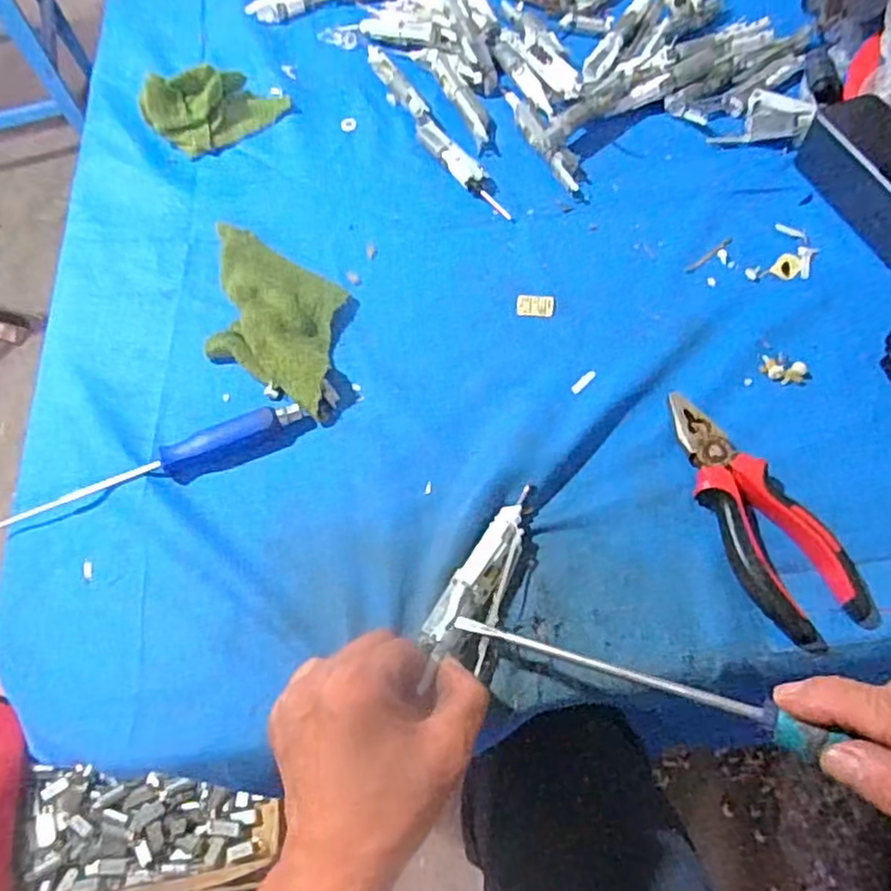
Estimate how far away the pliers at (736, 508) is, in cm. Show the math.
Edges: (668, 398), (878, 625)
True size parallel to the image plane ≈ 17.9 cm
Size in the image = √((878 - 668)² + (625 - 398)²) = 309 px
Focal length ≈ 690 px
Distance from the camera = focal length × true size / size in the image = 690 × 17.9 / 309 = 40.0 cm
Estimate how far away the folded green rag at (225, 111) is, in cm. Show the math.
Edges: (144, 121), (287, 95)
True size parallel to the image plane ≈ 12.5 cm
Size in the image = √((287 - 144)² + (121 - 95)²) = 145 px
Distance from the camera = focal length × true size / size in the image = 690 × 12.5 / 145 = 59.5 cm
